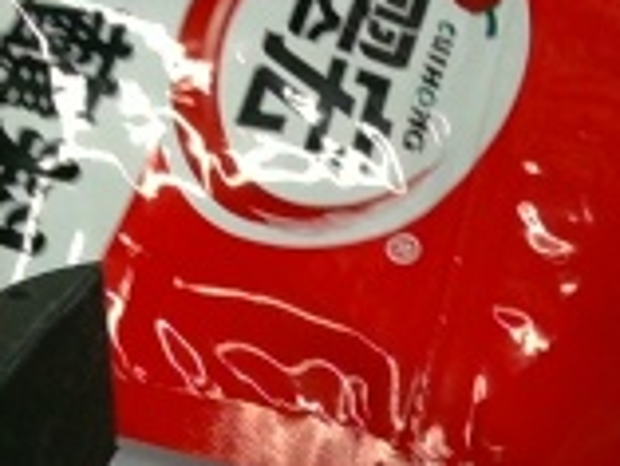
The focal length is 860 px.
### Quick one: depth of the surface at (1, 13)? A rough figure will do.
About 169 millimeters.

### Estimate the true distance between the surface at (1, 88) and the surface at (341, 321). A rough figure will do.
About 79 millimeters.

### Check whether the surface at (1, 88) lies at a greater depth than the surface at (171, 440). (Y/N)
Y.

